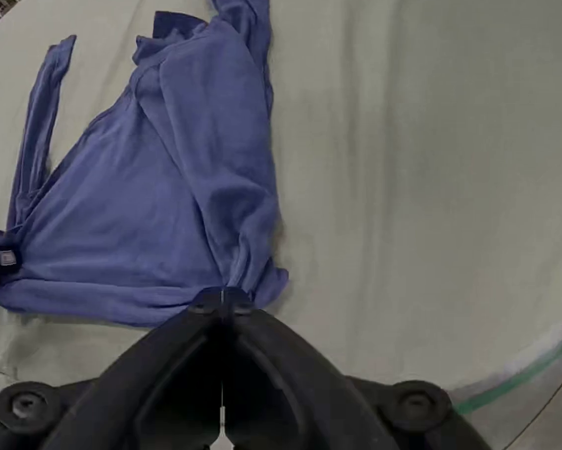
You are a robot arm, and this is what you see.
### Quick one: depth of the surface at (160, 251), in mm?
228 millimetres

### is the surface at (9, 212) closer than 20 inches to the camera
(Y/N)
Y

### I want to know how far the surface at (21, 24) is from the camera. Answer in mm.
471 millimetres

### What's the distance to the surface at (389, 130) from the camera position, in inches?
8.8 inches

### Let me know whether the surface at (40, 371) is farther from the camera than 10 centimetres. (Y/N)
Y

